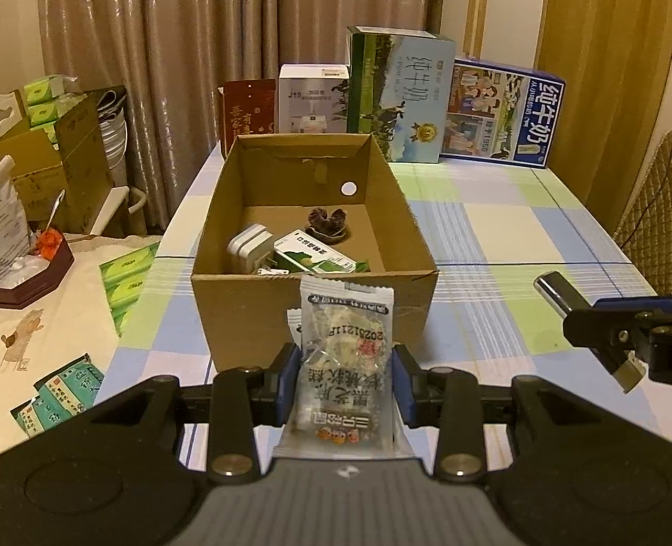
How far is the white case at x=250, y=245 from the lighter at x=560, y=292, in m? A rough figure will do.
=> 0.36
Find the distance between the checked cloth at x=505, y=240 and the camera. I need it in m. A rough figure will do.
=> 0.61
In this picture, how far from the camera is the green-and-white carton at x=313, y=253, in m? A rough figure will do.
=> 0.51
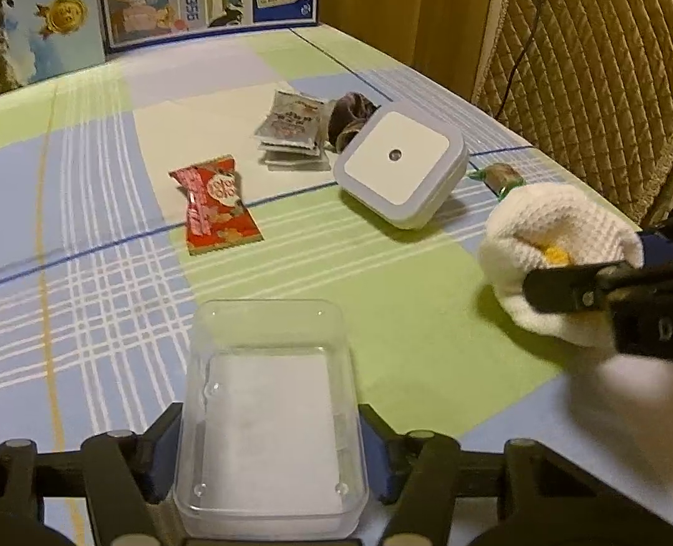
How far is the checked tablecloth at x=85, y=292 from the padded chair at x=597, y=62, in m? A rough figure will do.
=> 0.80
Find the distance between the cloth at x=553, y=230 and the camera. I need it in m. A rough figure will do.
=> 0.18
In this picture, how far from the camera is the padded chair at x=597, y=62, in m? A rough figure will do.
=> 0.64
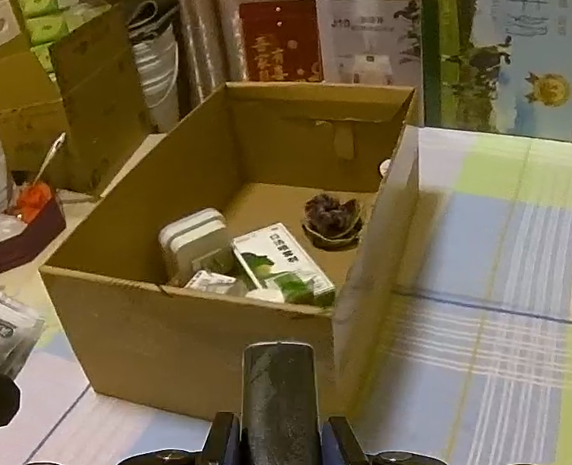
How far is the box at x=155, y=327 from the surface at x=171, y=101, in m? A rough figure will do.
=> 1.56
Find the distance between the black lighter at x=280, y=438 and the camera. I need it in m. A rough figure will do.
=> 0.13
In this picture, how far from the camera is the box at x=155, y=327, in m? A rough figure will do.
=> 0.38
